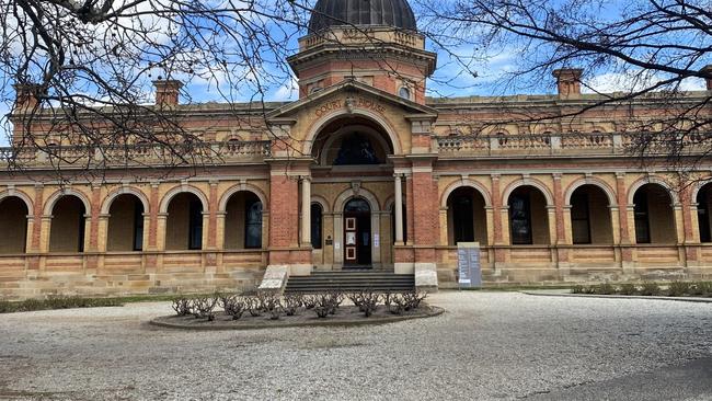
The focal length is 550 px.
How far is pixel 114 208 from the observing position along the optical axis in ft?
95.5

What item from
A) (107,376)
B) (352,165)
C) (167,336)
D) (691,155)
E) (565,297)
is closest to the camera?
(107,376)

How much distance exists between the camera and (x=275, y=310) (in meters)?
13.7

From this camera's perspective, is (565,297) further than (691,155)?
No

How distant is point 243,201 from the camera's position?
1135 inches

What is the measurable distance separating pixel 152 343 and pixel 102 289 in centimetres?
1768

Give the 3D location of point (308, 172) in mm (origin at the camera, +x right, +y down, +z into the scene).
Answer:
(-2222, -1303, 25594)

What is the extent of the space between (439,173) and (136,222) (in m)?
16.2

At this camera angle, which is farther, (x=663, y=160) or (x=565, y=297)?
(x=663, y=160)

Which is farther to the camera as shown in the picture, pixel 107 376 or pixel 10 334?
pixel 10 334

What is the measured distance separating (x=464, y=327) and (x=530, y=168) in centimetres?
1624

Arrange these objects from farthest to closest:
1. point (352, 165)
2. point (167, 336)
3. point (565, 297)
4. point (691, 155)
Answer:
point (352, 165), point (691, 155), point (565, 297), point (167, 336)

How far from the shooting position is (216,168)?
26.5m

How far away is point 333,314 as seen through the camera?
13.5 metres

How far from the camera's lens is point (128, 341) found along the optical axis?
10773mm

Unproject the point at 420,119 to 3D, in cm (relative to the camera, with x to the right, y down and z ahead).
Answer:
(295, -371, 2530)

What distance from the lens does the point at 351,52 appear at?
21.9ft

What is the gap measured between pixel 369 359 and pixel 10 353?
21.0ft

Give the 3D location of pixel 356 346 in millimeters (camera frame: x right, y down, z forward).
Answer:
(10, 2540, 9531)

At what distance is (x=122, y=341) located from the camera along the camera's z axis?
10.8m

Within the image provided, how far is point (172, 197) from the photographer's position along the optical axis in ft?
88.1

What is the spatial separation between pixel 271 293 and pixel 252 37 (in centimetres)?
1716

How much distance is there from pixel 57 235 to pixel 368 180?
55.0ft
